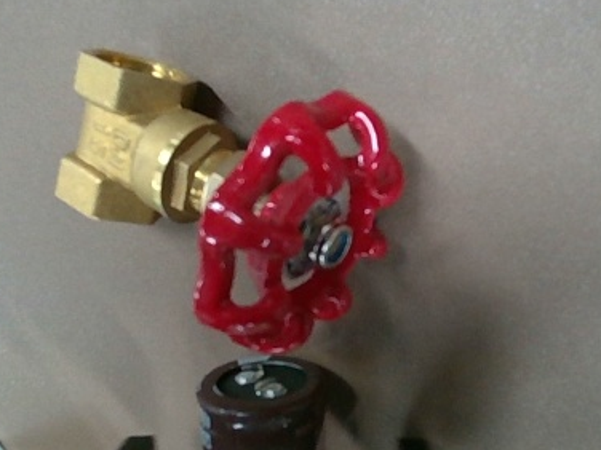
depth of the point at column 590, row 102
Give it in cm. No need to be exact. 12
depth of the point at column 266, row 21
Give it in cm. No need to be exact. 14
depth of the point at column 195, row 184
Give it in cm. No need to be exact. 13
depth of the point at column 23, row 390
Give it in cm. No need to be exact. 19
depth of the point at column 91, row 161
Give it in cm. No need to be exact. 14
